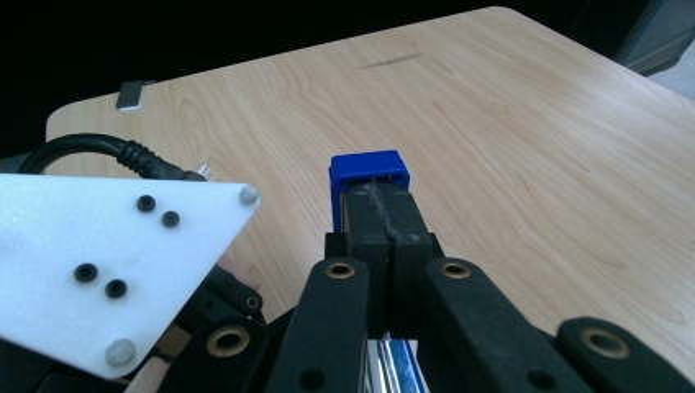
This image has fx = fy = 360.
Q: Along the viewing direction, how far away is the spot at pixel (592, 203) in mm? Tell me briefly.
A: Somewhere near 278 mm.
Q: How far are the spot at pixel (592, 203) and the spot at pixel (187, 225) from each other in mm? Tell me briefly.
A: Approximately 298 mm.
Q: By what amount is the spot at pixel (489, 190) deeper than the spot at pixel (45, 351) in mm? Tell me briefly.
A: That's about 217 mm.
Q: whether the spot at pixel (187, 225) is farther from the viewer than the spot at pixel (102, 354)
A: yes
Q: Not the pixel distance, the real one: how far is the spot at pixel (45, 351) from the spot at pixel (190, 151) in mm? Tell me briefly.
A: Looks like 264 mm.
